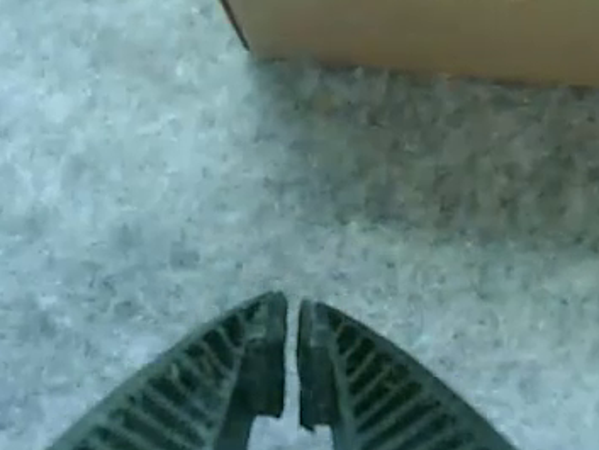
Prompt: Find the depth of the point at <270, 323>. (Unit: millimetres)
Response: Roughly 120 mm.

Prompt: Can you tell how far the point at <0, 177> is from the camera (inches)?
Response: Roughly 6.0 in from the viewpoint.

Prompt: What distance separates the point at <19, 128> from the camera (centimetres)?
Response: Somewhere near 15.3 cm.

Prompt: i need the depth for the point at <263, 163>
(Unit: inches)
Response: I'd estimate 5.8 in.

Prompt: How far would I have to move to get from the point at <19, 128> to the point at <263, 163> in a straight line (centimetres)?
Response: That's roughly 4.9 cm.

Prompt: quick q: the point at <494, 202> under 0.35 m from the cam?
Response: yep

